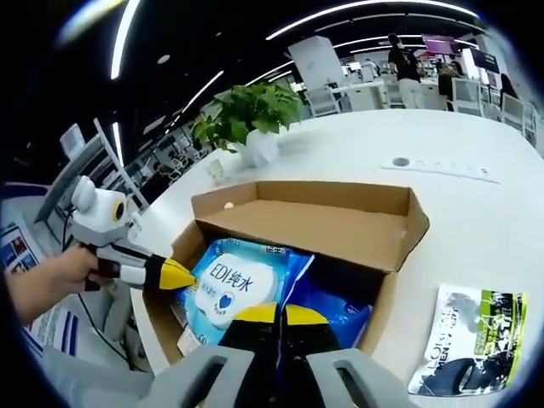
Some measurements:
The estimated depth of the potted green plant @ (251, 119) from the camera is 19.7 in.
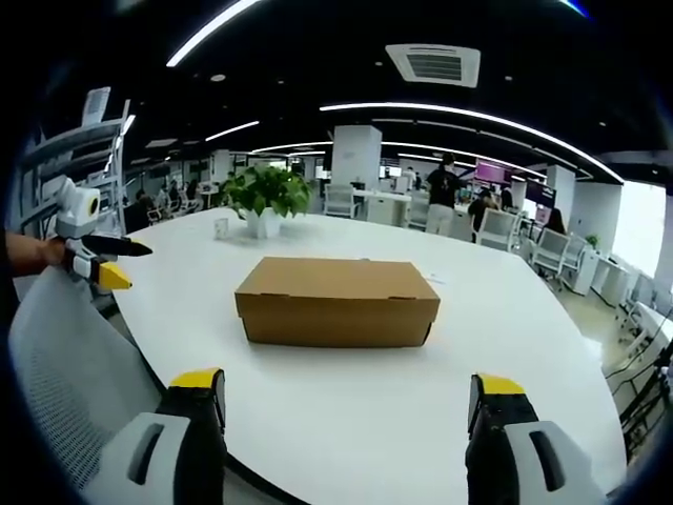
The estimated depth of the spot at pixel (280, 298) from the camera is 11.5 in.
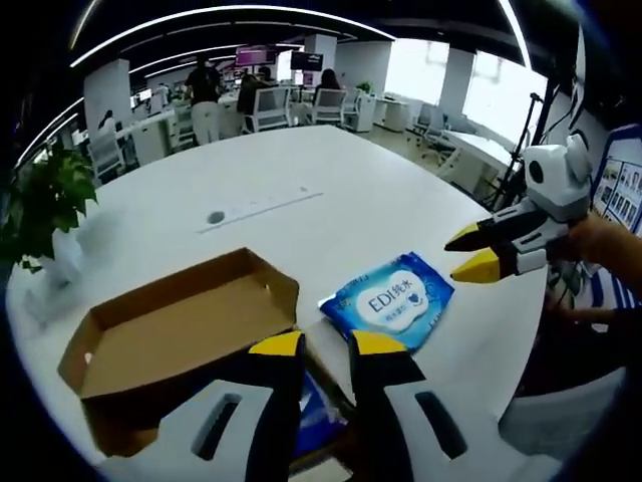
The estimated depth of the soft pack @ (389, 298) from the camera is 10.2 in.
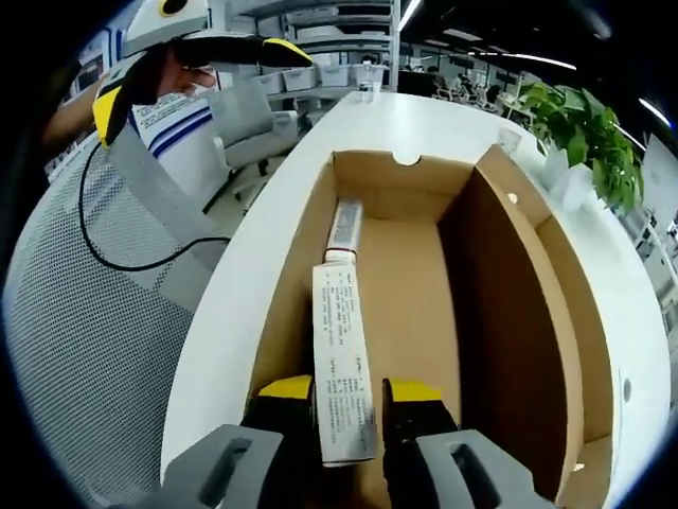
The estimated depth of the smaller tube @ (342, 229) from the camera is 8.4 in.
